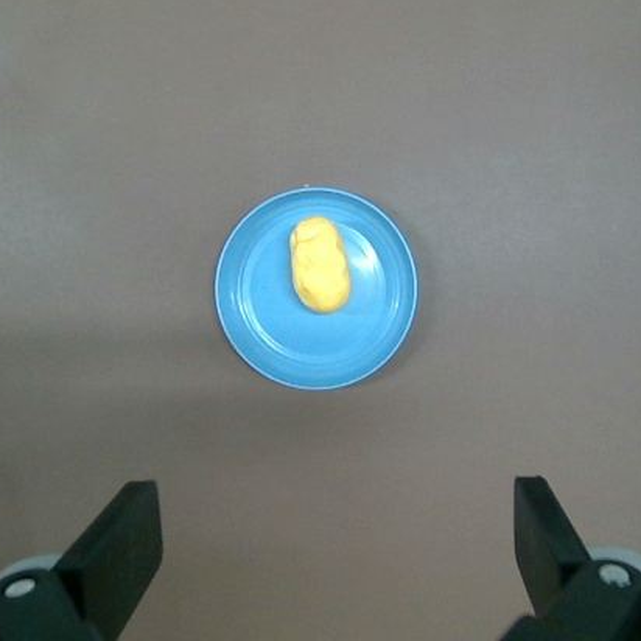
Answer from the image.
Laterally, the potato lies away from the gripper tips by 3.9 cm left.
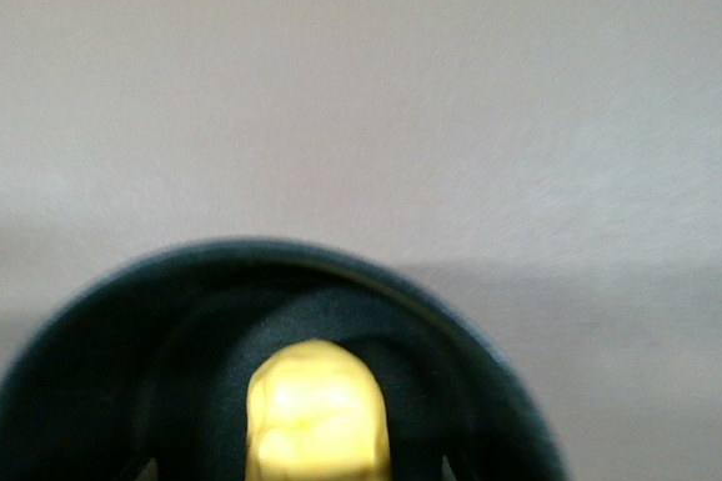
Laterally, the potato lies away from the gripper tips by 0.5 cm right.
